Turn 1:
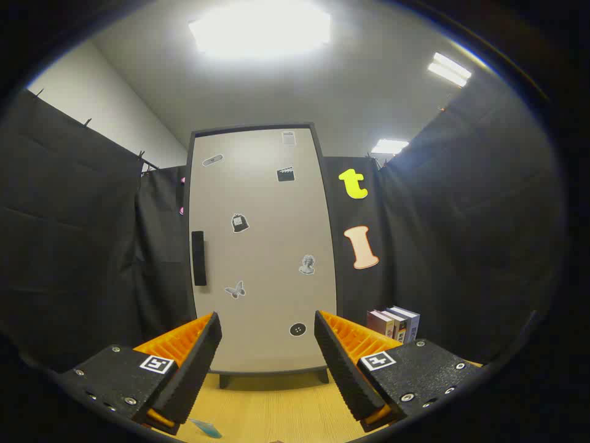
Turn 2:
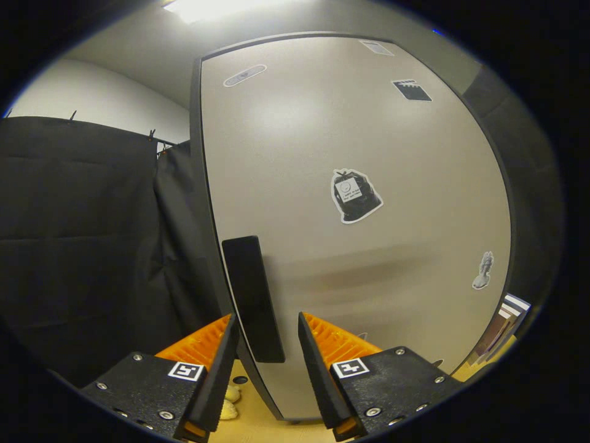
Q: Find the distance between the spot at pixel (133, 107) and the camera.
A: 924mm
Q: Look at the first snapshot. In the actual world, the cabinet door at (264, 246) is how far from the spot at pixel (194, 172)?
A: 286mm
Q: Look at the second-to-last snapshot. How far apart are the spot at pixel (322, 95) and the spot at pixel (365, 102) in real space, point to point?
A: 536mm
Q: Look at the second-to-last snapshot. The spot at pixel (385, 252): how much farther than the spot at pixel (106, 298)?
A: 607mm
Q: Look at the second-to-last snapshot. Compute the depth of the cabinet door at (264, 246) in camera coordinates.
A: 449mm
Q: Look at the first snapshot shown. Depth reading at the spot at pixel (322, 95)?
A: 1788mm
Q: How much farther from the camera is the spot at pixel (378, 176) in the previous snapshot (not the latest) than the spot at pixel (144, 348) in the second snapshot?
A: 989mm
